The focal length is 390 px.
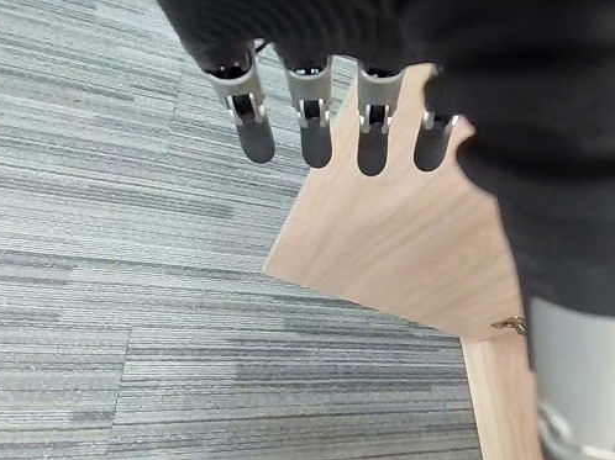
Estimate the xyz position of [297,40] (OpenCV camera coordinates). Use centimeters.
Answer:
(-0.2, -4.4, 9.3)

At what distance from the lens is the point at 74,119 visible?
63.6cm

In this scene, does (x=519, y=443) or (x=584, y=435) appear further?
(x=519, y=443)

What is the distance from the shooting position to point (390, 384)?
1.900ft

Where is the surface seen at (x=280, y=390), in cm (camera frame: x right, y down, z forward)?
(-3.6, 22.3, 52.9)

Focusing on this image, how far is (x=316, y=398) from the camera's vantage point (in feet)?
1.76

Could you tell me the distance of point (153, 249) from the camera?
22.66 inches

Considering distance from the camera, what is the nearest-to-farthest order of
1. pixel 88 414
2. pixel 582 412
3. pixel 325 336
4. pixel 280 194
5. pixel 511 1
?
pixel 511 1 → pixel 582 412 → pixel 88 414 → pixel 325 336 → pixel 280 194

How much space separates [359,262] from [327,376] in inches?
8.19

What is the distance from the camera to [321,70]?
5.83 inches

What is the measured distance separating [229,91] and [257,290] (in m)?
0.47

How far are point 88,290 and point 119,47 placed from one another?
0.46 meters

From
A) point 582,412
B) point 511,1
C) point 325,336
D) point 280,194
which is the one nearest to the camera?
point 511,1

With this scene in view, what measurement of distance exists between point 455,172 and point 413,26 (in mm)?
234

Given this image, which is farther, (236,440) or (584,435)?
(236,440)

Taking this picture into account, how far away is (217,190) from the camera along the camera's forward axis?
65.5cm

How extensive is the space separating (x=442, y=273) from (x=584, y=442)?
0.38 meters

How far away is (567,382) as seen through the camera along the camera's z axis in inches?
2.73

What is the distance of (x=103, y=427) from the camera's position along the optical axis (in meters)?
0.46

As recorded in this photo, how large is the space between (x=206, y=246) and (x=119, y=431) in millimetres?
264

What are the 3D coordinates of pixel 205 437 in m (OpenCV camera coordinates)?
(-0.126, 0.259, 0.480)

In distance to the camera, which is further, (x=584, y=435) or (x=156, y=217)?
(x=156, y=217)

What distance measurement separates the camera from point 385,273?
468 millimetres
